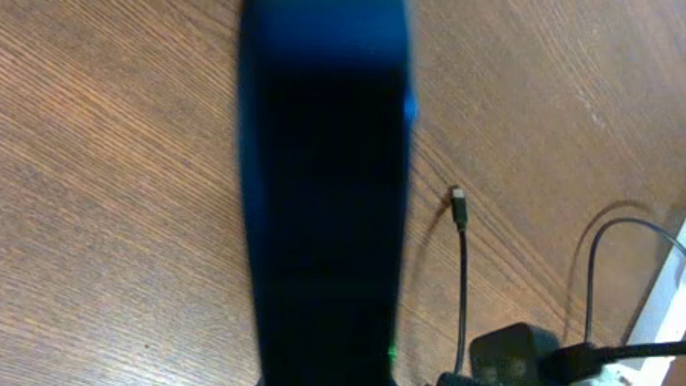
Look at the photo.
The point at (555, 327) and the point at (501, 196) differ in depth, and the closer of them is the point at (501, 196).
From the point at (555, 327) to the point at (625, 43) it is 269 mm.
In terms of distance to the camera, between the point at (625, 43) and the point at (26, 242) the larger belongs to the point at (625, 43).
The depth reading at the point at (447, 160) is 357 mm.
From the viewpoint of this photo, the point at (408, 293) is 352 mm away.
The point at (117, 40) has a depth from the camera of 230 mm.
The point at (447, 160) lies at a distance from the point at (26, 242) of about 261 mm.
